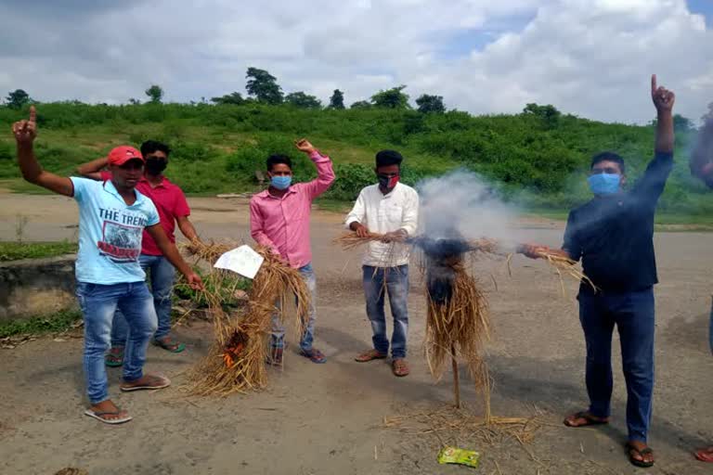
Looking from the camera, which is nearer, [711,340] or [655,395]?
[711,340]

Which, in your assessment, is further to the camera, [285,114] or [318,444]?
[285,114]

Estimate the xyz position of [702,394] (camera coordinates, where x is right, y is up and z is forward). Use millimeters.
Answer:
(2716, -1236, 4312)

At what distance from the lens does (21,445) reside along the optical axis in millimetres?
3381

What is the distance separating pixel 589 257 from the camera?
3518 millimetres

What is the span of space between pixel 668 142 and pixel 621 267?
2.56 feet

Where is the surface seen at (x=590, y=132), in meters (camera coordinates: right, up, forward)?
(13.87, 6.24, 32.50)

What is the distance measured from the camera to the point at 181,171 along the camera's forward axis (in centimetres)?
2148

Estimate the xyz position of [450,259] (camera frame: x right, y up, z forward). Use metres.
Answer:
(0.63, -0.15, 3.68)

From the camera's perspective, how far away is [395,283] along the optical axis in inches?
183

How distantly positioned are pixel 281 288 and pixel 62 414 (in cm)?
176

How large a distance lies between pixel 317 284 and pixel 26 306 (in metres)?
3.59

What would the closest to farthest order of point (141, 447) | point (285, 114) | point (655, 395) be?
point (141, 447) → point (655, 395) → point (285, 114)

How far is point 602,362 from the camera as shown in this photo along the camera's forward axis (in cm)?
363

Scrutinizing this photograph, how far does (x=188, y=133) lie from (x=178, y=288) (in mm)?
23535

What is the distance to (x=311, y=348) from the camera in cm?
498

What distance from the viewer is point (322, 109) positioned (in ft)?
130

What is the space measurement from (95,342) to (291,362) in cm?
172

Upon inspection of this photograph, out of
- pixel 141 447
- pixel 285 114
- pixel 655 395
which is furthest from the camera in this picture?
pixel 285 114

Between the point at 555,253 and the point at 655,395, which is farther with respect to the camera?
the point at 655,395

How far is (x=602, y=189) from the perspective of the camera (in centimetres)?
349

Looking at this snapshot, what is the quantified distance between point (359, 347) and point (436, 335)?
63.8 inches

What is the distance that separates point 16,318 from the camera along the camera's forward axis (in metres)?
5.26
